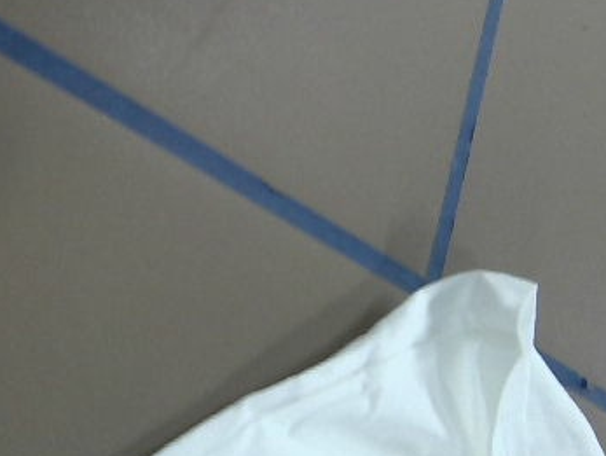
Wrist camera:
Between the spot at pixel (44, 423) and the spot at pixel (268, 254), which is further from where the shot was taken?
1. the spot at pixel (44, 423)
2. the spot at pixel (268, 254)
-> 2.
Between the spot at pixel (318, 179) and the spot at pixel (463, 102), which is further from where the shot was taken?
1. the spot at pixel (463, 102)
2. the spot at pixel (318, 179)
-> 1.
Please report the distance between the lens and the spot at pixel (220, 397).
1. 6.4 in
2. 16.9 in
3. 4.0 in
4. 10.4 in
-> 4.
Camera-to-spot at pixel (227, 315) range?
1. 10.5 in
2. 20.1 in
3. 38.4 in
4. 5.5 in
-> 1.
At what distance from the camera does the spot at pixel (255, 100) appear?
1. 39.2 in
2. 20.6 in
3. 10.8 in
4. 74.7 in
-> 3.
